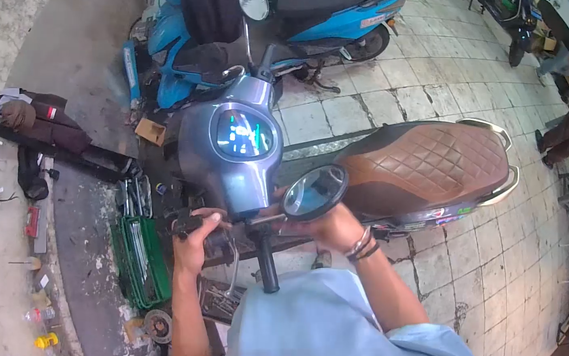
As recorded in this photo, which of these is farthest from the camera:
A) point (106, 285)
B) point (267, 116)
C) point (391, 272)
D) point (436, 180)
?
point (106, 285)

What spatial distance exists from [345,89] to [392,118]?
402mm

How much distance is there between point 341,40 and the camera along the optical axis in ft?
4.190

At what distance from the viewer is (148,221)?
135.5cm

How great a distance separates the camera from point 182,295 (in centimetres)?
37.2

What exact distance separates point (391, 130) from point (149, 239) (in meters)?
1.438

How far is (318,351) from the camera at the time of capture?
0.850ft

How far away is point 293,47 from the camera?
1279 mm

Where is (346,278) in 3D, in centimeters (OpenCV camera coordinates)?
(14.4, 22.7, 52.3)

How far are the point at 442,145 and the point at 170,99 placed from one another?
1512mm

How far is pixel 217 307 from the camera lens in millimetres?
1399

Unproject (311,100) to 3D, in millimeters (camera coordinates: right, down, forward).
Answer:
(196, -556, 1716)

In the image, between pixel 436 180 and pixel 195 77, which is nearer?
pixel 436 180

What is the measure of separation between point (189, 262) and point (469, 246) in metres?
1.872

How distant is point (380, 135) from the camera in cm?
90.1

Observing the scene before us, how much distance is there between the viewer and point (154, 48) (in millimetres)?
1095

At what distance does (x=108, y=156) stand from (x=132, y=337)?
128.1 centimetres

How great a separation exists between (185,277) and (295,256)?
1139mm

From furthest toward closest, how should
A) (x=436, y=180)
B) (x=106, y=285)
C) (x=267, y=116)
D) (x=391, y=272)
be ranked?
(x=106, y=285) → (x=436, y=180) → (x=267, y=116) → (x=391, y=272)

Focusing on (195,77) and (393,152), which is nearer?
(393,152)

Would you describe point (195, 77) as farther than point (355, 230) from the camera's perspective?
Yes

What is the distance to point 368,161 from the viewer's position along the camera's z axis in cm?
82.4

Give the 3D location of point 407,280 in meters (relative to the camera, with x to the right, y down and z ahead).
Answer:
(0.830, 0.656, 1.405)
